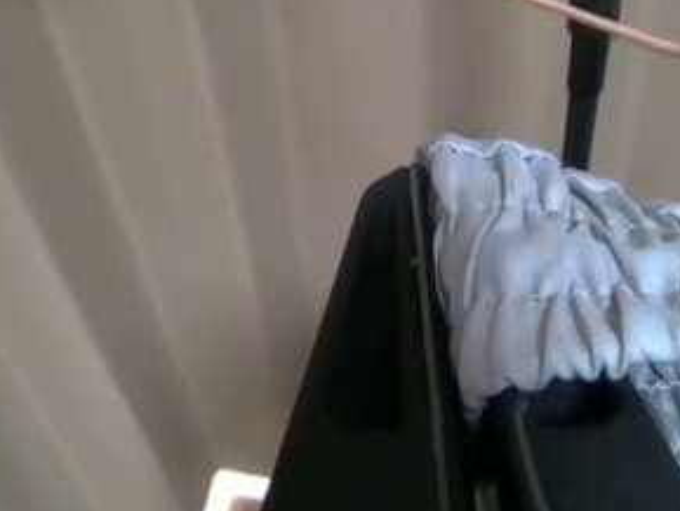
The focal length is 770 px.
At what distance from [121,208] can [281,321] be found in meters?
0.237

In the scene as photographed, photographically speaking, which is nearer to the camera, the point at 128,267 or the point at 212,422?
the point at 128,267

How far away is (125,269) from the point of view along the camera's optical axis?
784mm

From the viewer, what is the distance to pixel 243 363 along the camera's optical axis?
0.899 m

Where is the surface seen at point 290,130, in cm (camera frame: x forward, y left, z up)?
(76.8, 4.9, 12.7)

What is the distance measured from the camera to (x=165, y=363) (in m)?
0.886

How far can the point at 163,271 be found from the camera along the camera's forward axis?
2.626ft

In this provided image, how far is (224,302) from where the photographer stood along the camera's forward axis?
0.827 meters

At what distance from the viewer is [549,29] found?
0.816 metres

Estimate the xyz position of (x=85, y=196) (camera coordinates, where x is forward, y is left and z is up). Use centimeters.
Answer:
(71.0, 23.1, 5.5)

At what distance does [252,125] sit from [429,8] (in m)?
0.207

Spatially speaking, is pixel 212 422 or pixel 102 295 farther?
pixel 212 422

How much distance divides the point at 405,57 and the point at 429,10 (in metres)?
0.051

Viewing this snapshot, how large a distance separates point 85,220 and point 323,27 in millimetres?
284

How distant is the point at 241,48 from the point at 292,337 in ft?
1.197

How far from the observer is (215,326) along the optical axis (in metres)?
0.852

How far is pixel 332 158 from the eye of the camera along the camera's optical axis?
2.634 ft

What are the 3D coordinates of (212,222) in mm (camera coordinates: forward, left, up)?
(755, 123, 34)

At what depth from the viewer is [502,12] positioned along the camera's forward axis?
2.547 ft

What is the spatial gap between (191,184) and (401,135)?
0.766 ft
